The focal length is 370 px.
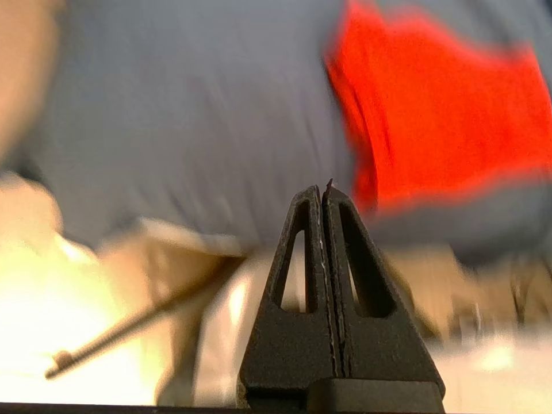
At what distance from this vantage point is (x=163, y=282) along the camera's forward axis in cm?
80.1

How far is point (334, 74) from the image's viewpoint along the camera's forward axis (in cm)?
37.0

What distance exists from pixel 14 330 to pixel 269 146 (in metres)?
0.646

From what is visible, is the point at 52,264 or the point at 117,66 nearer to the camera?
the point at 117,66

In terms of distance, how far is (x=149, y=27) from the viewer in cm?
31.0

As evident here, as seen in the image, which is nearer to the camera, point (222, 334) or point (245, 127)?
point (245, 127)

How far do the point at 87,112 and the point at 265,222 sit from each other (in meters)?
0.207

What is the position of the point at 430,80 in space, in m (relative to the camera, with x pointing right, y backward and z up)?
(0.168, -0.399, 0.138)

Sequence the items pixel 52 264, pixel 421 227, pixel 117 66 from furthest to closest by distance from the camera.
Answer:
pixel 52 264
pixel 421 227
pixel 117 66

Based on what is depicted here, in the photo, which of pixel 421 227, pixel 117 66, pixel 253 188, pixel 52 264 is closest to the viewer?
pixel 117 66

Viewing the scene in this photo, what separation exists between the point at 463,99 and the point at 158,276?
25.91 inches

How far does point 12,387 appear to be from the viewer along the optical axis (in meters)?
0.673

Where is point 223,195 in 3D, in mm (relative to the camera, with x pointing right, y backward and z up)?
(-53, -388, 12)

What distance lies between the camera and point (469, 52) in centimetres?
44.2

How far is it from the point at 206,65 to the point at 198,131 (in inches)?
2.22

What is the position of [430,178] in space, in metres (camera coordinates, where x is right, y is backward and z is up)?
(0.176, -0.418, 0.032)

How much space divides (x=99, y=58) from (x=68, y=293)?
585 mm

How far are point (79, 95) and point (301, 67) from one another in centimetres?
19.8

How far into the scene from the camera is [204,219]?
0.406 m

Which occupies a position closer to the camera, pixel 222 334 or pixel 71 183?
pixel 71 183

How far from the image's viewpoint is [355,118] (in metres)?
0.373

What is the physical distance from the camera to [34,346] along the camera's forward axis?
2.303 feet

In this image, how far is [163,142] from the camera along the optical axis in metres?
0.332
